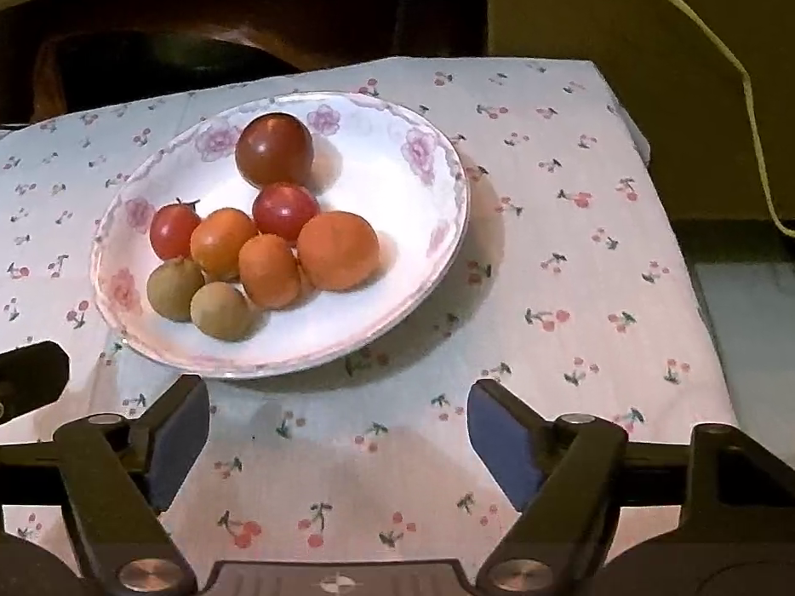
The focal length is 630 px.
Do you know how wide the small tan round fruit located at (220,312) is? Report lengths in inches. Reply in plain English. Width-wise, the small tan round fruit located at (220,312) comes in at 1.1 in.
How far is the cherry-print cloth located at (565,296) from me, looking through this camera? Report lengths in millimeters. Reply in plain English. The distance between the lens and the cherry-print cloth located at (565,296) is 264 mm.
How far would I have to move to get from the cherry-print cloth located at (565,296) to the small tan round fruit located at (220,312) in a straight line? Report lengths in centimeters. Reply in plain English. The cherry-print cloth located at (565,296) and the small tan round fruit located at (220,312) are 15.0 cm apart.
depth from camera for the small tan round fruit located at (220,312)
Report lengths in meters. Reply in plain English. The small tan round fruit located at (220,312) has a depth from the camera of 0.265 m.
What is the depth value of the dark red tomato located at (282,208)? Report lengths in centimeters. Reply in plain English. Measured from the camera, the dark red tomato located at (282,208) is 28.9 cm away.
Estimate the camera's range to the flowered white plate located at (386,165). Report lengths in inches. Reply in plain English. The z-distance from the camera to the flowered white plate located at (386,165) is 12.8 in.
